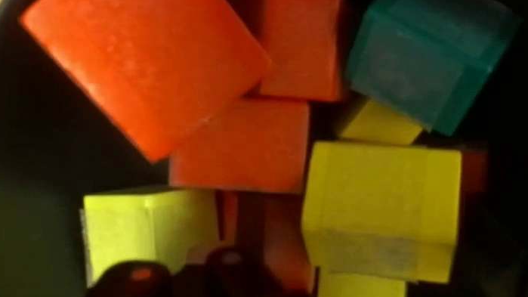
Q1. Which way along the image's horizontal axis does the red block at (245, 153) need to go to meet the yellow block at (379, 220)? Reply with left or right.
A1. Right.

Q2. Assuming the camera doesn't move, which way should the orange-red block at (134, 23) be pushed sideways so it sits in the horizontal centre of the image?
A2. Right.

Q3. Is the yellow block at (379, 220) under 2cm wide?
A3. No.

Q4. Toward the yellow block at (379, 220), does the orange-red block at (134, 23) need to move up or down in the image?
A4. Down.

